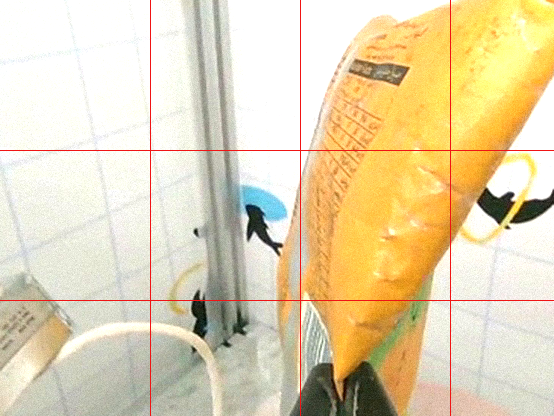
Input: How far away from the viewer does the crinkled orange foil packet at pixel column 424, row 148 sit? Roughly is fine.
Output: 3 in.
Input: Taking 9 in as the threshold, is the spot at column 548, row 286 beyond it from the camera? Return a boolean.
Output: True
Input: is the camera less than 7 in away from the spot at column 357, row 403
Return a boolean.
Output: True
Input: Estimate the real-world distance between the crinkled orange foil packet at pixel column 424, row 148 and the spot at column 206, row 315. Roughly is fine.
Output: 29 in.
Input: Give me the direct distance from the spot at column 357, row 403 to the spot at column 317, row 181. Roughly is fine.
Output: 2 in.
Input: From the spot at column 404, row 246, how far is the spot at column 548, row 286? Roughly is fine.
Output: 20 in.
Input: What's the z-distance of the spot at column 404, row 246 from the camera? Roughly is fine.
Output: 3 in.
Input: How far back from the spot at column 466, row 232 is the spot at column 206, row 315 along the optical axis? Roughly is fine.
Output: 9 in.
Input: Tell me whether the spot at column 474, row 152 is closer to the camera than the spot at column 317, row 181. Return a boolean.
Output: True
